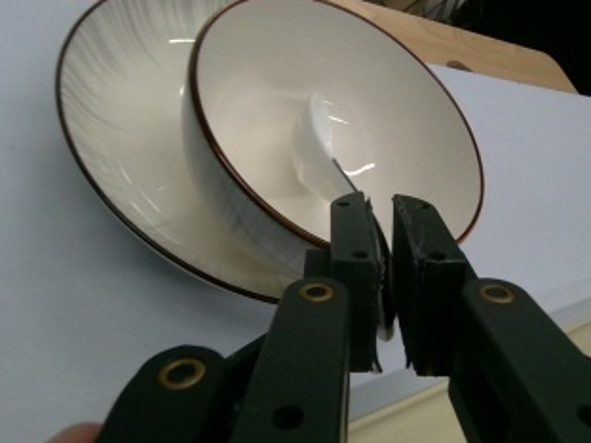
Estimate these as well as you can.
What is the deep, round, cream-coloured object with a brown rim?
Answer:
A bowl
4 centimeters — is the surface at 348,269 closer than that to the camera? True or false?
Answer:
false
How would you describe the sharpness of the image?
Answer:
Slightly soft and low in resolution
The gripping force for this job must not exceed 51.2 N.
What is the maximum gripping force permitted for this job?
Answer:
51.2 N
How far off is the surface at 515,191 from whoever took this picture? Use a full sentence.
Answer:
From the lens, the surface at 515,191 is about 29.8 centimeters away.
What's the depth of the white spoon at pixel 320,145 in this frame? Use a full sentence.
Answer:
As far as I can tell, the white spoon at pixel 320,145 is 16.0 centimeters from the camera.
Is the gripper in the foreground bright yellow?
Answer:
No, the gripper in the foreground is black.
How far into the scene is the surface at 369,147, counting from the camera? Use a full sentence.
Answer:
Measured from the camera, the surface at 369,147 is 18.4 centimeters away.
